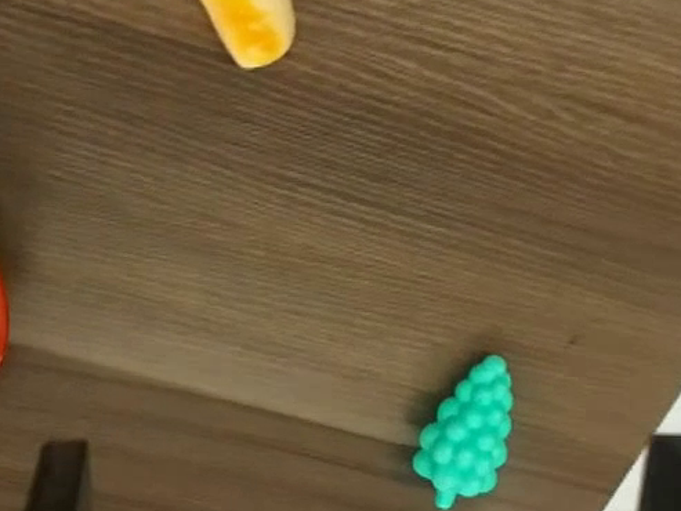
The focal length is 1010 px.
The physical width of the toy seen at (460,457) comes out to 3.7cm.
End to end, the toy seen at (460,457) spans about 8.4cm.
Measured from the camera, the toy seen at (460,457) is 51.5cm away.
